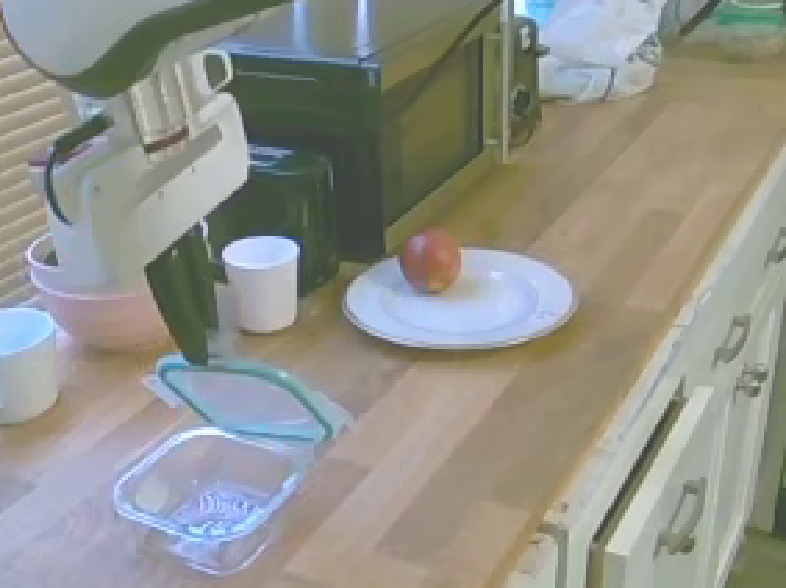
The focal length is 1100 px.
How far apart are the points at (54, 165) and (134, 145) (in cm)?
6.4
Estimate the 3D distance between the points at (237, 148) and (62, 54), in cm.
26.2
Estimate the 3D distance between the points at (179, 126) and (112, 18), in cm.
18.7
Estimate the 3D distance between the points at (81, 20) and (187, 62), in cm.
17.0
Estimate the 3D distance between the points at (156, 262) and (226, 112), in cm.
12.4
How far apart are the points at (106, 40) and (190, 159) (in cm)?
21.4
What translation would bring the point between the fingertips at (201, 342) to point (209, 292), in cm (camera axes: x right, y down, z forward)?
0.7, -3.6, -1.2
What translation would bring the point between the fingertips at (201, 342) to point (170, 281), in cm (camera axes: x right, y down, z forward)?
-1.7, -4.3, -4.3
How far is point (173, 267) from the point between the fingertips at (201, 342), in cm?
7.5
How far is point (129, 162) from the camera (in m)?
0.691
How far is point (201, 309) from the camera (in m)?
0.781
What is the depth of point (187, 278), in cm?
76.4
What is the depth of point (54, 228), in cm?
67.3
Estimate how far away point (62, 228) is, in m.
0.670
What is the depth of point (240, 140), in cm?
80.7
